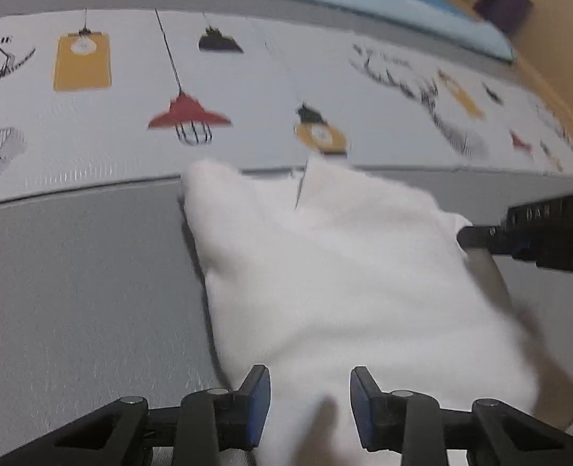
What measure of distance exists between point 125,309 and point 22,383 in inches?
3.13

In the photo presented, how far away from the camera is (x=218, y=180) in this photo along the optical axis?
257 millimetres

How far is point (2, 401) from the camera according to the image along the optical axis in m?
0.162

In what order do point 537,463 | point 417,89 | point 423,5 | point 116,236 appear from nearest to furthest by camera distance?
point 537,463 → point 116,236 → point 417,89 → point 423,5

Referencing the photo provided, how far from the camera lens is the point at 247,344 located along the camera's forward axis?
208 mm

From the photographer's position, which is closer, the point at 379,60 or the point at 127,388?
the point at 127,388

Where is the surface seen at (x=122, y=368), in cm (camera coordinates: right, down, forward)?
(-9.4, 7.4, 20.1)

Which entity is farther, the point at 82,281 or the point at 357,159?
the point at 357,159

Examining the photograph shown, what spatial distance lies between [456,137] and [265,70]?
0.288m

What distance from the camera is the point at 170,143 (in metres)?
0.318

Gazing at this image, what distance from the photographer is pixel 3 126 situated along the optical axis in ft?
0.871

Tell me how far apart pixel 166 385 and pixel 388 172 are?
302mm

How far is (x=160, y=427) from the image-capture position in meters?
0.087

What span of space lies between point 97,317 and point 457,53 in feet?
3.063

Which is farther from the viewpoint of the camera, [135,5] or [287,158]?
[135,5]

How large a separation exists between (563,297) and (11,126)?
628 mm

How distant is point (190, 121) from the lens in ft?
1.123

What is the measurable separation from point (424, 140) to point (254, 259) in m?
0.341

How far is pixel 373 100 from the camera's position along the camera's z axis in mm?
489

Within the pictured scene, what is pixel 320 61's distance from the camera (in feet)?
1.651

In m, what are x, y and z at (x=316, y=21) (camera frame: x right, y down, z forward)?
(0.044, -0.355, 0.594)

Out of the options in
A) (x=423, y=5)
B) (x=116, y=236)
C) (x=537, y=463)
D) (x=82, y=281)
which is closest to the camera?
(x=537, y=463)

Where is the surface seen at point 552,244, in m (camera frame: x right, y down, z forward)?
(0.174, 0.003, 0.218)
